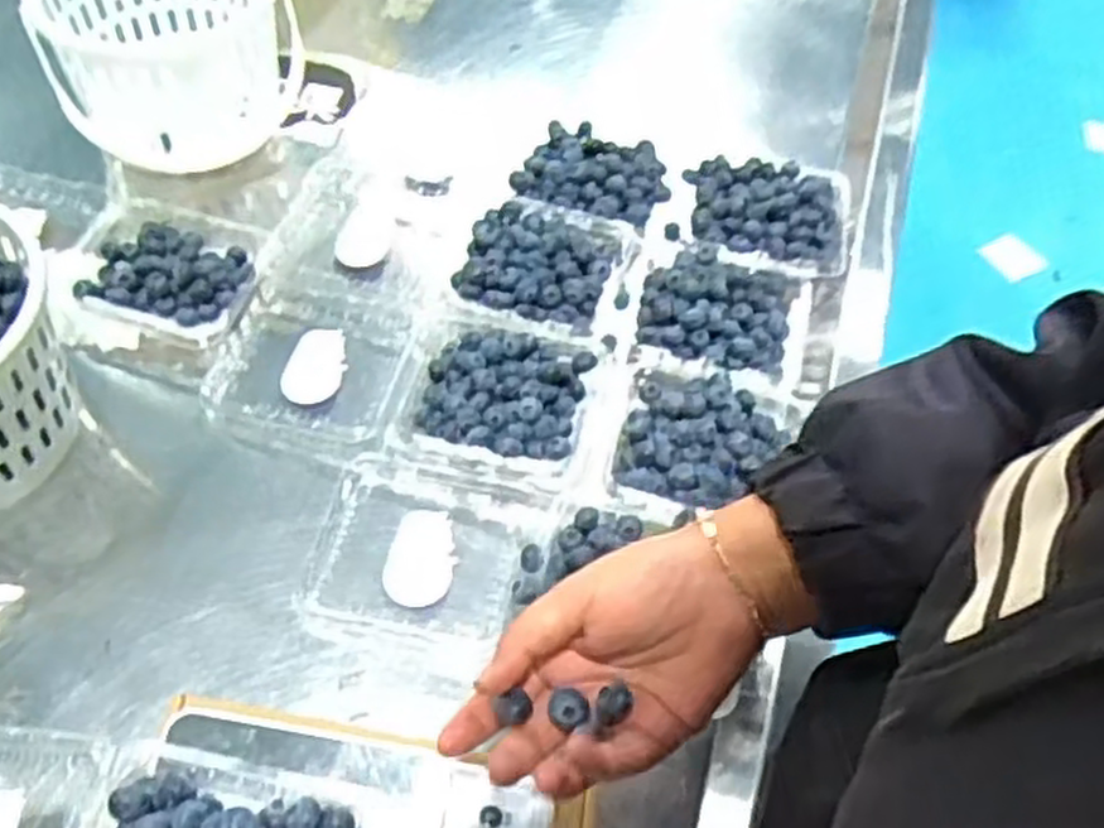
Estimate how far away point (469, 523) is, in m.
0.552
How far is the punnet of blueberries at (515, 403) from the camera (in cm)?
61.8
